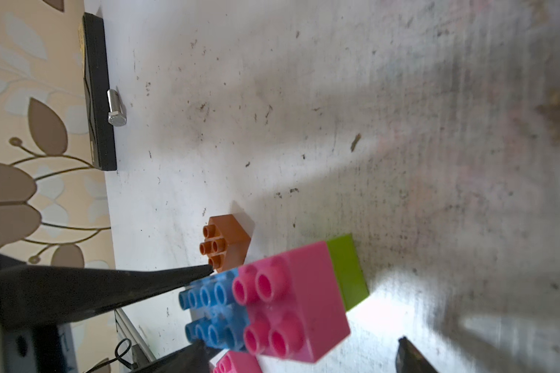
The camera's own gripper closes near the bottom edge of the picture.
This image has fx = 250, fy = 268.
need to line the fingers up with the lime green brick located at 341,245, which way, left or right?
a) left
b) right
-> b
Determine if the orange brick located at 226,244 is positioned left of the end effector.
a) No
b) Yes
-> b
Forward gap along the gripper's pointing direction between gripper tips and the orange brick located at 226,244?
a) 0.087 meters
b) 0.045 meters
c) 0.012 meters
d) 0.023 meters
-> a
Suppose you drive the end effector forward by 0.02 meters. Would you still come up short of the lime green brick located at 341,245?
a) No
b) Yes
-> b
What's the planar correction from the current tool axis to the pink brick located at 287,288?
a) 0.006 meters left, 0.032 meters up
b) 0.006 meters left, 0.032 meters down
-> a
up/down in my cam frame to face the lime green brick located at 341,245
a) down
b) up
-> b
